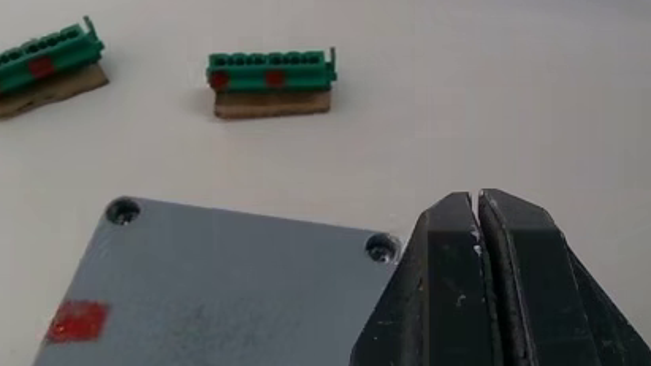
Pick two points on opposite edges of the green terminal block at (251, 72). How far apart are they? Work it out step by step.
Physical span ≈ 4.6 cm
Edge pixels: (206, 75), (334, 69)
Apparent span = √((334 − 206)² + (75 − 69)²) = 128 px
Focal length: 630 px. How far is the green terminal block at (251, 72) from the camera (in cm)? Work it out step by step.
Distance from the camera = focal length × physical span ÷ apparent span = 630 × 4.6 ÷ 128 = 22.6 cm
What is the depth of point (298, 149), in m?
0.22
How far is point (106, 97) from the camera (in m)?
0.23
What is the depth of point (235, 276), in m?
0.14
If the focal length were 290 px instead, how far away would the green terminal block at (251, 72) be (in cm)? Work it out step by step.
Distance from the camera = focal length × physical span ÷ apparent span = 290 × 4.6 ÷ 128 = 10.4 cm
